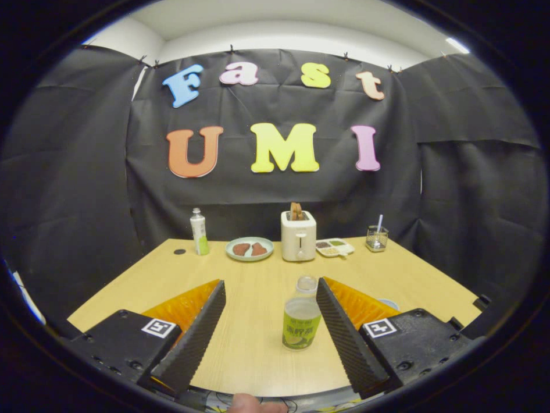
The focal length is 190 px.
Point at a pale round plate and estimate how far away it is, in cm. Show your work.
Position in the image: (249, 240)
Endpoints: (225, 249), (272, 249)
Size in pixels = 272 - 225 = 47 px
Real size ≈ 19.5 cm
Depth = focal length · real size / size in pixels = 190 · 19.5 / 47 = 78.8 cm
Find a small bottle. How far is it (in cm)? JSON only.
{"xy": [300, 307], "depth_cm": 21.8}
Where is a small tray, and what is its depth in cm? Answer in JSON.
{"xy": [331, 246], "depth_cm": 73.3}
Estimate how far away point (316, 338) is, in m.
0.263
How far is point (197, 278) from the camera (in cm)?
51.7
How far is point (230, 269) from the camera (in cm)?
59.8
